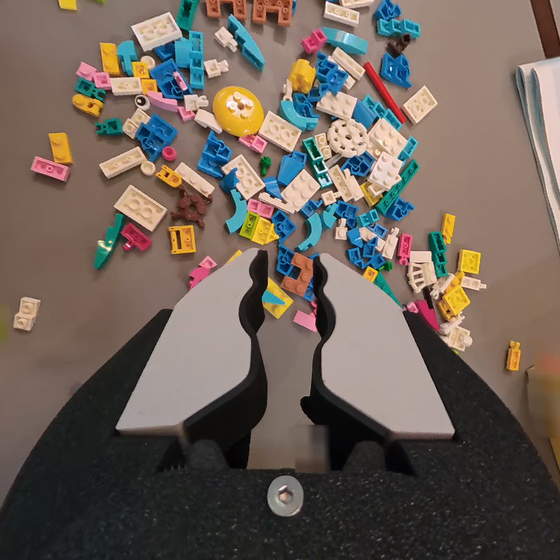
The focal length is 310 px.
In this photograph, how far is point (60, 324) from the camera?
17.8cm

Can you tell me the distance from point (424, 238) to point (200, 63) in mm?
187

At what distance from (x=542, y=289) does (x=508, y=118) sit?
0.458 ft

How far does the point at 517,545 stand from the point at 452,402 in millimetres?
25

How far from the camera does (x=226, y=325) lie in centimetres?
8.8

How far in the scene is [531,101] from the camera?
239 mm

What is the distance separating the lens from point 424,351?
0.079 m

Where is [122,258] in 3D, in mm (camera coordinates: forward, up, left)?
(185, 12, 91)

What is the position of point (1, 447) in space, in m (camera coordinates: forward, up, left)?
(0.172, -0.090, 0.148)

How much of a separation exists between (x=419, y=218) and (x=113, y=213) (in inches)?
7.96

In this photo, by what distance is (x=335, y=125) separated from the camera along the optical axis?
0.207 m

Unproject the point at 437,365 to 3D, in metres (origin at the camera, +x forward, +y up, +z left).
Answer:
(0.075, -0.021, -0.039)

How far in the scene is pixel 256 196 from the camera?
0.201 metres

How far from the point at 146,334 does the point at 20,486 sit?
38 millimetres

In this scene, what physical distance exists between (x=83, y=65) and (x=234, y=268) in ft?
0.525

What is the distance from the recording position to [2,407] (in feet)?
0.566

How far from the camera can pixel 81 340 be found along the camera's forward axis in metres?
0.181

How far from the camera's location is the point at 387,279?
22.0cm
